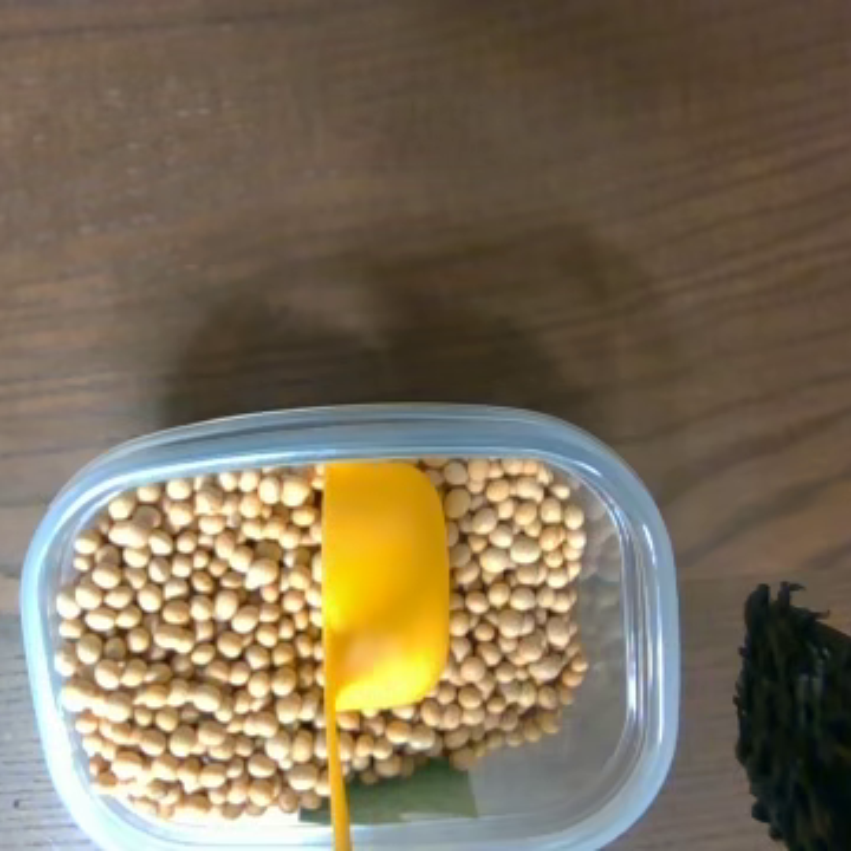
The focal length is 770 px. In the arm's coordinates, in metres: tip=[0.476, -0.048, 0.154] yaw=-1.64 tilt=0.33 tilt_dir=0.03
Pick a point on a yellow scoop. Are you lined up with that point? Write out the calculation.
Yellow scoop: pixel (381, 580)
Going straight down, the gripper lands at: (344, 519)
Gap right in the picture ≈ 0.009 m
Gap up in the picture ≈ -0.015 m
Picture right, in the arm's axes = (cos(yaw), sin(yaw)) = (cos(-1.64), sin(-1.64)) = (-0.069, -0.998)
Picture up, in the arm's axes = (-sin(yaw), cos(yaw)) = (0.998, -0.069)
Move = gap right × picture right + gap up × picture up = 0.009 × (-0.069, -0.998) + (-0.015) × (0.998, -0.069) = (-0.016, -0.008) m
Target = tip + move = (0.476, -0.048) + (-0.016, -0.008) = (0.460, -0.056) m
Distance to move = √((-0.016)² + (-0.008)²) = 0.018 m
Lined up (within 0.02 m)? 0.018 < 0.02, so yes
